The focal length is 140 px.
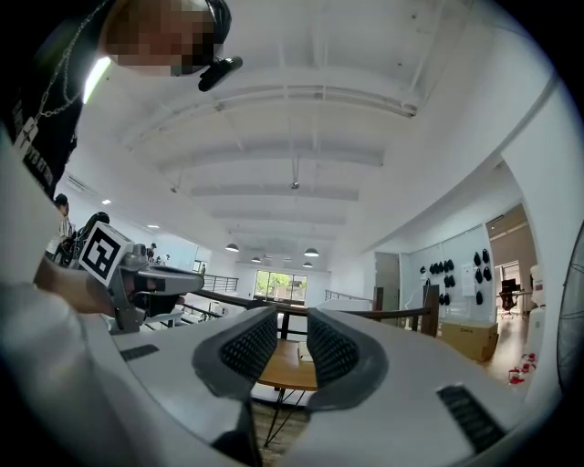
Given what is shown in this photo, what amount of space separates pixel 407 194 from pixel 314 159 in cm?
170.5

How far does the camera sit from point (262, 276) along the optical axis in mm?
6572

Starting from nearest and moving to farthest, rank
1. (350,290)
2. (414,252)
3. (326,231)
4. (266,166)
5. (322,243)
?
1. (266,166)
2. (414,252)
3. (350,290)
4. (326,231)
5. (322,243)

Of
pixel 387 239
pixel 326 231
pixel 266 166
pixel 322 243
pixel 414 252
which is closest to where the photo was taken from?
pixel 387 239

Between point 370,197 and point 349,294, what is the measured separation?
122.31 inches

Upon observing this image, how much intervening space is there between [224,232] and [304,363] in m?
6.308

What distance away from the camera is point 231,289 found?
243.04 inches

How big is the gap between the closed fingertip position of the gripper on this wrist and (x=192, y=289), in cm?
17.8

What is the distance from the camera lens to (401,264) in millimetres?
3417

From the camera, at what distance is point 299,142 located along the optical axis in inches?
89.16

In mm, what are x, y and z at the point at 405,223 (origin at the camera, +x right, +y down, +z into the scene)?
(1602, -206, 1612)

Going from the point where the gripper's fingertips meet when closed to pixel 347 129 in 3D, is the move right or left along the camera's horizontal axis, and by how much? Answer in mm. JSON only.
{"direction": "right", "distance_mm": 935}

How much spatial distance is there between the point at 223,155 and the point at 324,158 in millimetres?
2125

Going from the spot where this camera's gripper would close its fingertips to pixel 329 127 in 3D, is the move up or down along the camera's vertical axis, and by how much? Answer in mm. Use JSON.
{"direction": "up", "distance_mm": 1887}

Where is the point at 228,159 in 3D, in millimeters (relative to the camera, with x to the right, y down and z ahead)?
(-1335, -1662, 2539)

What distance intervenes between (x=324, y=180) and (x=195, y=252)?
622.2 cm

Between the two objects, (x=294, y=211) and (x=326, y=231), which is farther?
(x=326, y=231)

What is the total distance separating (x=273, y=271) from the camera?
6.519m

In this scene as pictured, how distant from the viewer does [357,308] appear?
7.757 feet

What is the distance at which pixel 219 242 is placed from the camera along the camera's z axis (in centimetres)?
590.4

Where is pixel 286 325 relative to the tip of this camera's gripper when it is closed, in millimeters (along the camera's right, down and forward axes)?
(-45, 756, 1042)

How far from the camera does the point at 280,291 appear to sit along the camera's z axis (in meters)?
6.280

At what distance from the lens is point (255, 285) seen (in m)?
6.505

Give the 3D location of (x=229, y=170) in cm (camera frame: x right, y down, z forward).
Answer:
(-154.7, -168.1, 305.9)

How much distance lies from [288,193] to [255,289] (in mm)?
4922

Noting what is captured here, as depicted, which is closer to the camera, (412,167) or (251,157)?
(412,167)

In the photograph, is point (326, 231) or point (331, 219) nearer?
point (331, 219)
